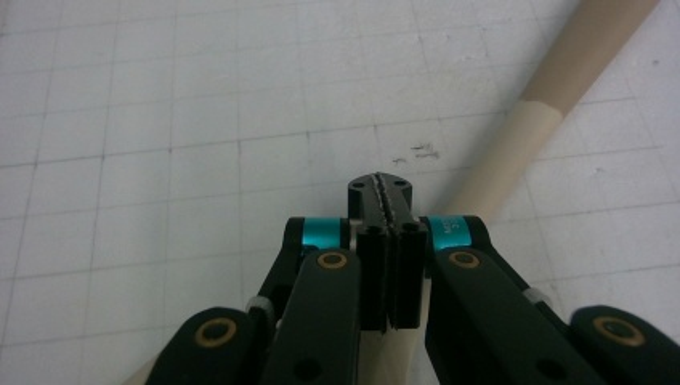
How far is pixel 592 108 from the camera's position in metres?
0.122

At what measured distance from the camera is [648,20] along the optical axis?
134mm

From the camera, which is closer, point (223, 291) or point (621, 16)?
point (223, 291)

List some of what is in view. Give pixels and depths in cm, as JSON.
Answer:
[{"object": "handle", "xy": [562, 72], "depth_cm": 12.3}]

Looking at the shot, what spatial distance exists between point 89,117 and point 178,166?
1.61 inches

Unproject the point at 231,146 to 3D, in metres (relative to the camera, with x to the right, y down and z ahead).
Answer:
(-0.037, -0.016, 0.120)

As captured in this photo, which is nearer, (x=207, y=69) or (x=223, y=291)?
(x=223, y=291)

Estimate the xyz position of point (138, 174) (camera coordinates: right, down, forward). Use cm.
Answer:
(-6.8, -0.6, 11.8)

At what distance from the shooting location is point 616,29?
0.416 feet

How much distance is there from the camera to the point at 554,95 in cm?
12.0

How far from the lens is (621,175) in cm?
11.4

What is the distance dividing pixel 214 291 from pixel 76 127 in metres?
0.080

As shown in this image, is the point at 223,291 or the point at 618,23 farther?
the point at 618,23

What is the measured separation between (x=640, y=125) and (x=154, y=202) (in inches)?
6.61

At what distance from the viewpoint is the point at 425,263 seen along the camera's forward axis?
0.240ft

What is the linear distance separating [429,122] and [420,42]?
0.035 m

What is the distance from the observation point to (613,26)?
0.127 m

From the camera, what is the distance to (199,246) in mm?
110
